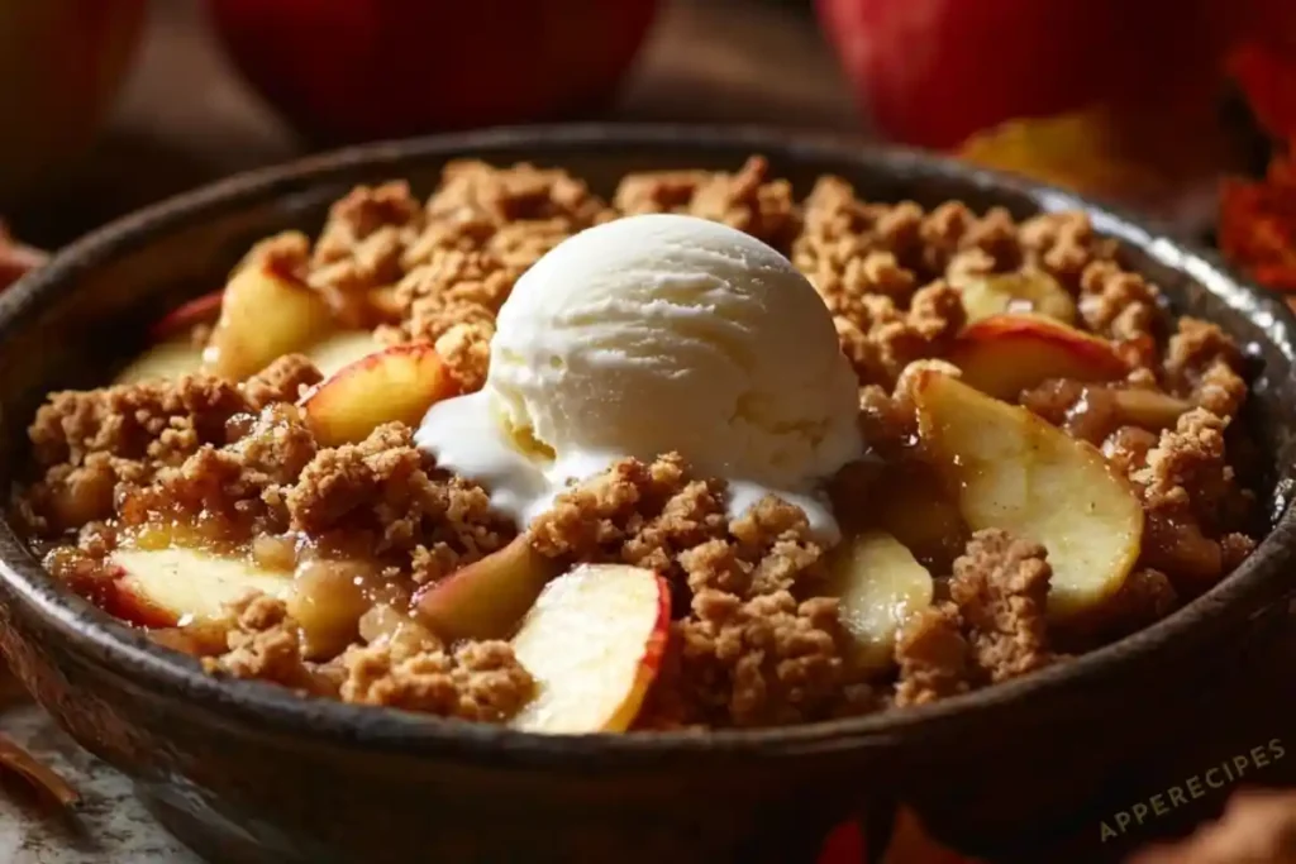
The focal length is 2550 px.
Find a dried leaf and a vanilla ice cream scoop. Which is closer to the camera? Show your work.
Dried leaf: at (1109, 152), depth ≈ 58.1 cm
Vanilla ice cream scoop: at (658, 371), depth ≈ 37.8 cm
Compare the depths: 37.8 < 58.1
Answer: vanilla ice cream scoop
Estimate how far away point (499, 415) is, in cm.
38.7
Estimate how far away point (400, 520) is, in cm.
36.6
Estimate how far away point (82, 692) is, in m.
0.34
